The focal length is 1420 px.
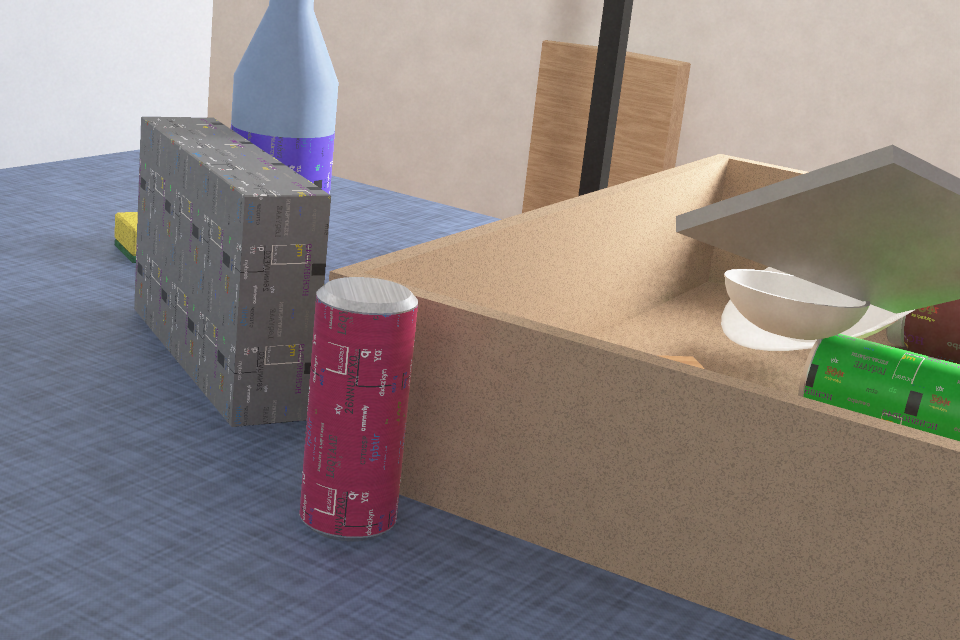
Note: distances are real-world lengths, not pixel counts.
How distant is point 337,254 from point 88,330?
1.023 ft

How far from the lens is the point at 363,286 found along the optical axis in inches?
29.34

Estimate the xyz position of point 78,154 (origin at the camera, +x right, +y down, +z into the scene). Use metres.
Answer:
(-0.435, -0.179, 1.544)

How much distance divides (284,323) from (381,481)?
17.0 cm

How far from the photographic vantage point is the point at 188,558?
72.3 centimetres

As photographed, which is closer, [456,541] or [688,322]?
[456,541]

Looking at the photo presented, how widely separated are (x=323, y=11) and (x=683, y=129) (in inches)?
41.60

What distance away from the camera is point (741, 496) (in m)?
0.710

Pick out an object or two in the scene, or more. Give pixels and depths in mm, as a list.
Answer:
- box [230, 265]: 873 mm
- can [357, 407]: 732 mm

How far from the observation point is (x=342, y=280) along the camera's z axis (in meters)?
0.751

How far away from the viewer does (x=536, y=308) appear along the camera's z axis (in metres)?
1.029

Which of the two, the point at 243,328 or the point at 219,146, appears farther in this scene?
the point at 219,146

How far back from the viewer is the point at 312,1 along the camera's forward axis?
3.346ft

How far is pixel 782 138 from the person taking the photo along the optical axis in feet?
12.933

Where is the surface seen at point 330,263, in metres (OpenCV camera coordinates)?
(-0.132, -0.050, 1.262)

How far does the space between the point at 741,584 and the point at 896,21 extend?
133.17 inches

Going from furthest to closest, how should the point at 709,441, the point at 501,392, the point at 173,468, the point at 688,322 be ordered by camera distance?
1. the point at 688,322
2. the point at 173,468
3. the point at 501,392
4. the point at 709,441

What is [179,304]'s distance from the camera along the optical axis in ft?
3.199
